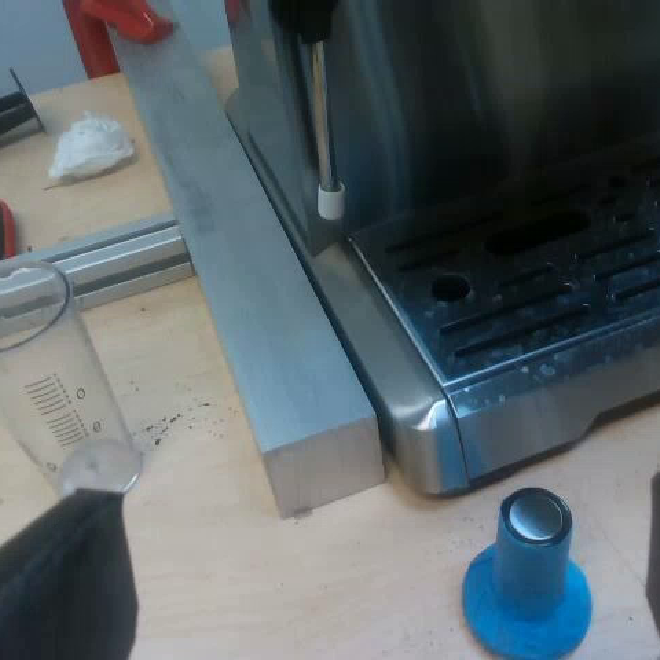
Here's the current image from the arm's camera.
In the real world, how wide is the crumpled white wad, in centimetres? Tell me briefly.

5.3 centimetres wide.

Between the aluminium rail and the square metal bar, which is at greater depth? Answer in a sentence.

The aluminium rail lies farther out.

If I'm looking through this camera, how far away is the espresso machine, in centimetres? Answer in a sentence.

The espresso machine sits about 44.6 centimetres away.

